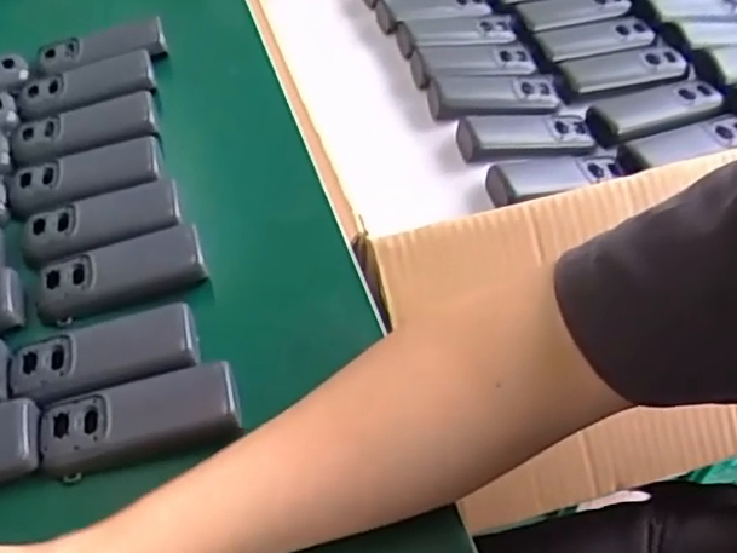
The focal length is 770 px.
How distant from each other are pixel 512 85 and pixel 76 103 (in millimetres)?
353

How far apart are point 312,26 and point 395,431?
501 mm

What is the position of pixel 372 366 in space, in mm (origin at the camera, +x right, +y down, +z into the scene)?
(1, 42, 358)

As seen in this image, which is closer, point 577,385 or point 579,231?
point 577,385

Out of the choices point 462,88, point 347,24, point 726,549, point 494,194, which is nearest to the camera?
point 726,549

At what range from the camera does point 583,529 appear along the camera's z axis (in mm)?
565

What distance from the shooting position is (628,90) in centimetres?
65.3

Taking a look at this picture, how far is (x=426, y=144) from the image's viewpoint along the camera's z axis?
0.63 metres

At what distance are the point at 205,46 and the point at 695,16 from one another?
0.44 m

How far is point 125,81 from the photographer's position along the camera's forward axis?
562mm

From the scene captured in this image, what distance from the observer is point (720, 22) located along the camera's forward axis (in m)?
0.71

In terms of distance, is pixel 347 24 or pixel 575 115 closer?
pixel 575 115

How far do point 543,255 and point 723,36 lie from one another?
321 millimetres

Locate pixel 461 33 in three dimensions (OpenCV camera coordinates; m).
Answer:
(0.083, -0.219, 0.697)

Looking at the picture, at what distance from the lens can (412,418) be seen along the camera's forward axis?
34.6 cm

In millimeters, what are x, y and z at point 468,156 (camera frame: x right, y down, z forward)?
(77, -93, 602)

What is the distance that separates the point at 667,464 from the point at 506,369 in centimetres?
23.9

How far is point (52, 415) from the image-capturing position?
393 millimetres

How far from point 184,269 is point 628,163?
353mm

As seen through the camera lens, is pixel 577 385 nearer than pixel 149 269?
Yes

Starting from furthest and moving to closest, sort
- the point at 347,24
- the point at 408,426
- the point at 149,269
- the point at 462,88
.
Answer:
the point at 347,24, the point at 462,88, the point at 149,269, the point at 408,426

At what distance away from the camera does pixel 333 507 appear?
0.34m

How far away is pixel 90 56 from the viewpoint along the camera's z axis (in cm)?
57.7
